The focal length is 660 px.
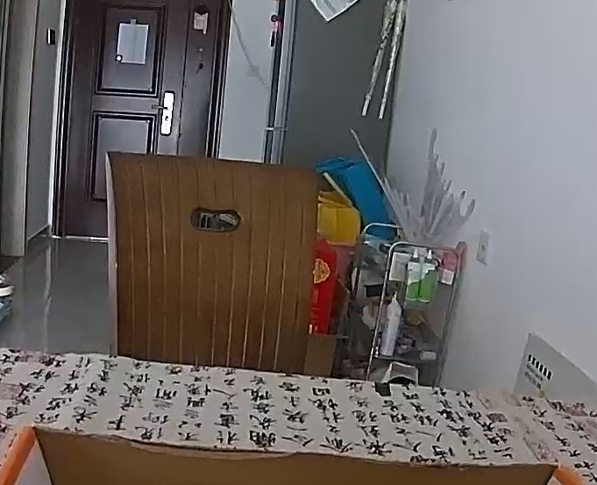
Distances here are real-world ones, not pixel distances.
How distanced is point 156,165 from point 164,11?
12.225 feet

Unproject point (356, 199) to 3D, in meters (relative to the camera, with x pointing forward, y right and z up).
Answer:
(2.710, 0.240, 0.180)

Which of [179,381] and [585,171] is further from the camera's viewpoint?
[585,171]

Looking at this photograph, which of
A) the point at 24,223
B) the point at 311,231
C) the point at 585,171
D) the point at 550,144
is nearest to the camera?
the point at 311,231

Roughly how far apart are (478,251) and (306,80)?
136.2 centimetres

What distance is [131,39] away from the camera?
14.647 ft

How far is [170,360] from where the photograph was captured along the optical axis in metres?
1.138

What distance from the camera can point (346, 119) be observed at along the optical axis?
3057mm

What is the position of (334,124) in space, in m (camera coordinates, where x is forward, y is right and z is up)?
(3.056, 0.178, 0.557)

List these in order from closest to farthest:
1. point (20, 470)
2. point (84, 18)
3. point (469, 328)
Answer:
point (20, 470), point (469, 328), point (84, 18)

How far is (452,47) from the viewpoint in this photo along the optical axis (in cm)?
234.2

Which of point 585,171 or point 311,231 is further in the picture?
point 585,171

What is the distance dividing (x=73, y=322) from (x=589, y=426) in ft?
8.584

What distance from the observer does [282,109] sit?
3.020 m

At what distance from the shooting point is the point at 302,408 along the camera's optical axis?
57.3cm

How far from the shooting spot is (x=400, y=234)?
249.5 centimetres

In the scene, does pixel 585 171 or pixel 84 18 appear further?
pixel 84 18

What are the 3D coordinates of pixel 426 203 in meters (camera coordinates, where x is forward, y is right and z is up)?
(2.500, 0.493, 0.157)

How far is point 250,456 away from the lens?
34.7 cm

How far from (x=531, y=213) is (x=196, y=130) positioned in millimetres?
3336

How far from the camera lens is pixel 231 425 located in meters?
0.519

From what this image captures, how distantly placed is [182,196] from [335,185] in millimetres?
1768

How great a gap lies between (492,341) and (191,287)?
1.022 metres
